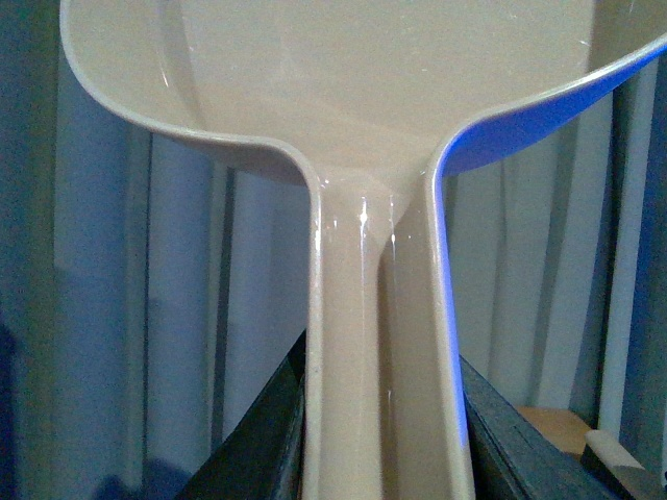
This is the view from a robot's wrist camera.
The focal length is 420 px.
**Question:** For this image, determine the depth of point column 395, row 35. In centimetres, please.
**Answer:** 17.4 cm

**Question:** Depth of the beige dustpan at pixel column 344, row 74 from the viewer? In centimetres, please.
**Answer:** 17.5 cm

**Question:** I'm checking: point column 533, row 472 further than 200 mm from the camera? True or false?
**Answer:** false

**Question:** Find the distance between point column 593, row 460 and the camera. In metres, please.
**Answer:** 0.563 m

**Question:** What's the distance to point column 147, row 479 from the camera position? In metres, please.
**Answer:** 0.717 m

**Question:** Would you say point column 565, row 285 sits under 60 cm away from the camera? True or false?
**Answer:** false

